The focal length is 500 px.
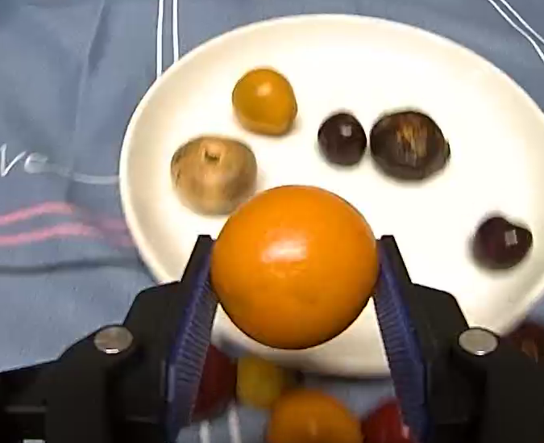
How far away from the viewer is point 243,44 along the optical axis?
322 mm

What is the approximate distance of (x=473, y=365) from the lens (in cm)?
7.5

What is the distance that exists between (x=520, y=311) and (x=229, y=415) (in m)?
0.136

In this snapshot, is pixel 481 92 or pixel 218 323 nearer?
pixel 218 323

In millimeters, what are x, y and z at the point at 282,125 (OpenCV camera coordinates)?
(6, -57, 291)

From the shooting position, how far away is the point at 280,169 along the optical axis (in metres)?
0.288

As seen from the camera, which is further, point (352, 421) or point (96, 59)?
point (96, 59)

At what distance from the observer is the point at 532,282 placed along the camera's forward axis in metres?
0.216

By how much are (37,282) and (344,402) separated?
6.50 inches

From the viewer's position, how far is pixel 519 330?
0.682 ft

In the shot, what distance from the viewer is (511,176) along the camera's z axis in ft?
0.901

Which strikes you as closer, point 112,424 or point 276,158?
point 112,424

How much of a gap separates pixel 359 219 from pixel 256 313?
3.1cm

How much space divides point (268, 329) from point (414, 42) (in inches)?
11.30

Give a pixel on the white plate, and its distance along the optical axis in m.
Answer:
(536, 126), 0.275 m

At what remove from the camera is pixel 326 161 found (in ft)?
0.956

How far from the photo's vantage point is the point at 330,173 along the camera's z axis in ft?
0.938

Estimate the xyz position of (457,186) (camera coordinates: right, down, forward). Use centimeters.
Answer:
(10.9, -1.8, 27.9)
